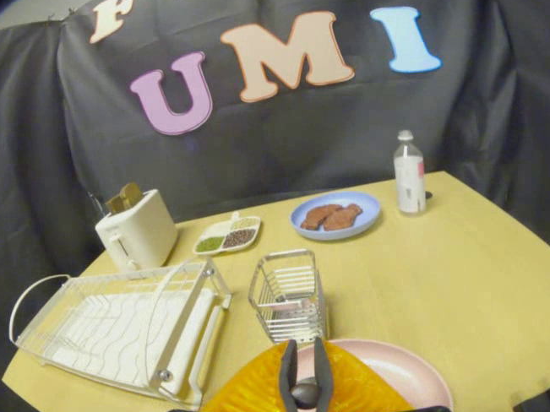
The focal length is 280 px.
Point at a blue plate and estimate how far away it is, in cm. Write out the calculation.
Pixel: (345, 197)
Edges: (293, 225), (379, 206)
Size in the image = sqrt((379 - 293)^2 + (225 - 206)^2) = 88 px
True size: about 20.3 cm
Depth = focal length * true size / size in the image = 280 * 20.3 / 88 = 64.6 cm
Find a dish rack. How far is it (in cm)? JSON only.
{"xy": [122, 324], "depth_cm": 40.3}
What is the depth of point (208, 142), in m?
0.819
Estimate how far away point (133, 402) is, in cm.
27.0
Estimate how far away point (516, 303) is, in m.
0.300
